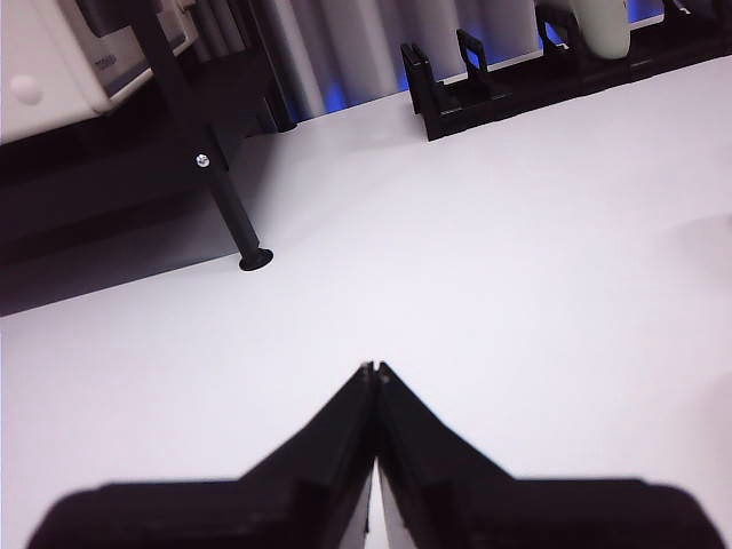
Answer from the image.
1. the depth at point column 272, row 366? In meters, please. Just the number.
0.310
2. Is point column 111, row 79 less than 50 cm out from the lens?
Yes.
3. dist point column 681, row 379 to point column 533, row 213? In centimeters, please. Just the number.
17.2
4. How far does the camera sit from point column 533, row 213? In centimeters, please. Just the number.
37.6
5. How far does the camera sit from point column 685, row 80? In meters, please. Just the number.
0.500
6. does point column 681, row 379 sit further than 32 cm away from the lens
No.
